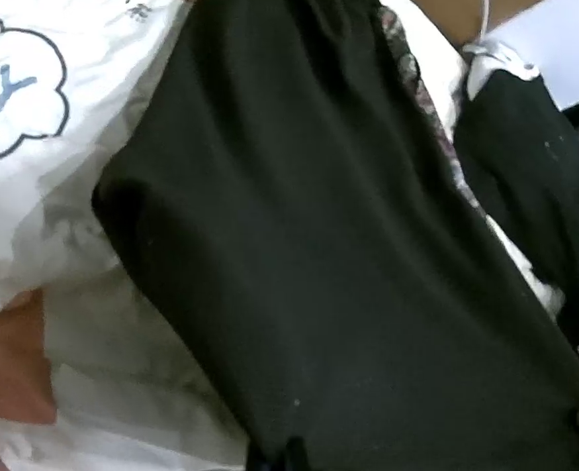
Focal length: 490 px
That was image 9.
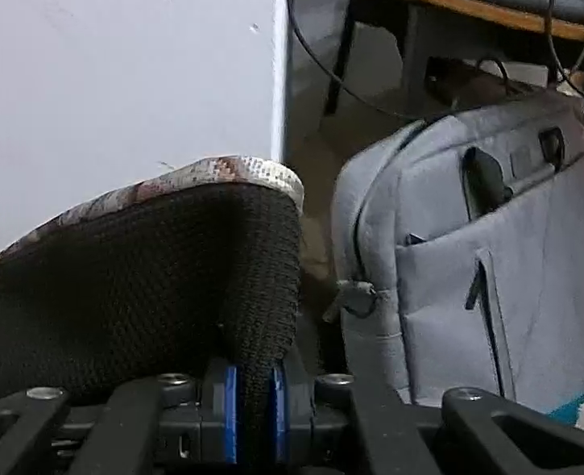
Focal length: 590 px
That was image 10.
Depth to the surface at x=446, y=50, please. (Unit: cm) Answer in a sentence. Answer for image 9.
Looking through the camera, the surface at x=446, y=50 is about 65.5 centimeters away.

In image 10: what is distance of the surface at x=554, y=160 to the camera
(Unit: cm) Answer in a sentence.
The surface at x=554, y=160 lies at roughly 51.5 centimeters from the camera.

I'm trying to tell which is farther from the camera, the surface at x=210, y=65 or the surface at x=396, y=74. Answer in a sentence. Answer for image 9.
Of the surface at x=210, y=65 and the surface at x=396, y=74, the one with the larger depth is the surface at x=396, y=74.

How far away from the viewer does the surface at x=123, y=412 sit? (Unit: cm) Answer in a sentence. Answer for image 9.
The surface at x=123, y=412 is at a depth of 26.1 centimeters.

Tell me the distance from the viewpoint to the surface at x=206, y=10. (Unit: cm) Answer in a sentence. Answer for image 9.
The surface at x=206, y=10 lies at roughly 37.3 centimeters from the camera.

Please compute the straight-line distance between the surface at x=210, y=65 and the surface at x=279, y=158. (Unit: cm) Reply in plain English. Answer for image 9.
Straight-line distance, the surface at x=210, y=65 to the surface at x=279, y=158: 8.9 centimeters.

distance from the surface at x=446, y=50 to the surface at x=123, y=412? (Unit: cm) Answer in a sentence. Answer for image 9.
The real-world distance between the surface at x=446, y=50 and the surface at x=123, y=412 is approximately 63.3 centimeters.

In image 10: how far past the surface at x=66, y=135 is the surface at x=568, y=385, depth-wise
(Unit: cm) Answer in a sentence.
Relative to the surface at x=66, y=135, the surface at x=568, y=385 is further back by 14.9 centimeters.

